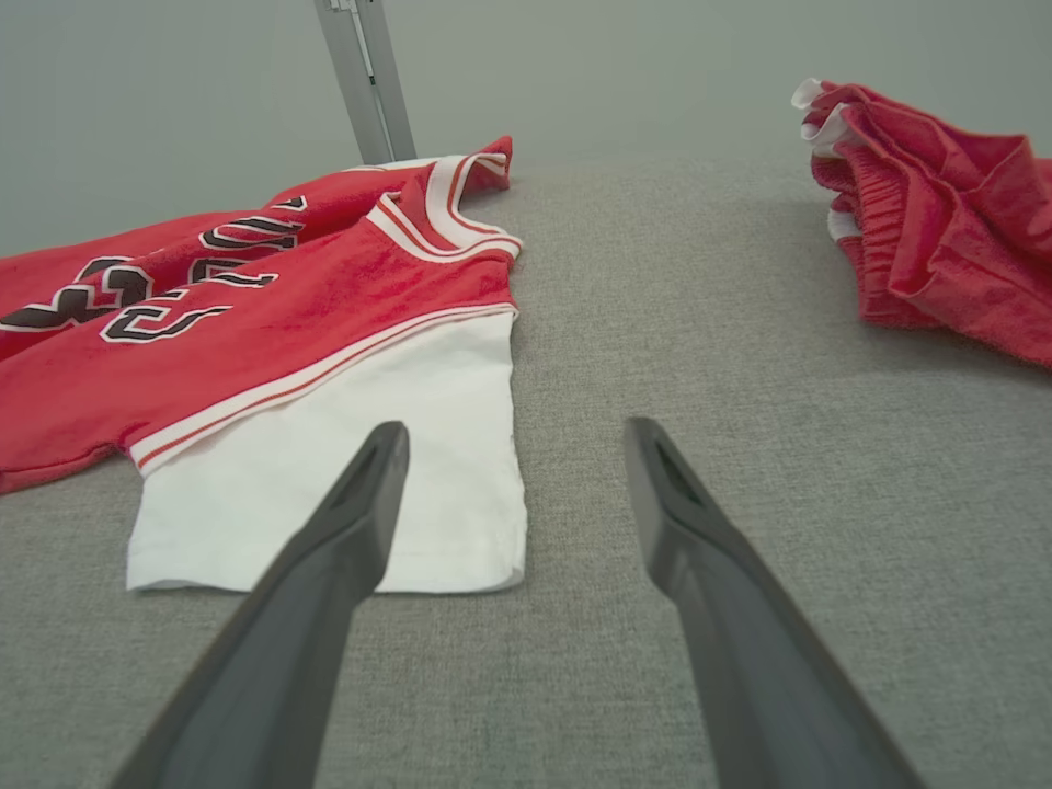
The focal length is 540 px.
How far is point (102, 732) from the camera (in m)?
0.152
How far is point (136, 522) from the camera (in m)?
0.187
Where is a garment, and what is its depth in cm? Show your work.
Position in the image: (1001, 244)
Endpoints: (971, 336), (1026, 140)
Size in pixels = √((1026 − 971)² + (336 − 140)²) = 204 px
Physical size ≈ 6.4 cm
Depth = focal length × physical size ÷ size in pixels = 540 × 6.4 ÷ 204 = 16.9 cm
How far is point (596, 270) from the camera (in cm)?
27.5
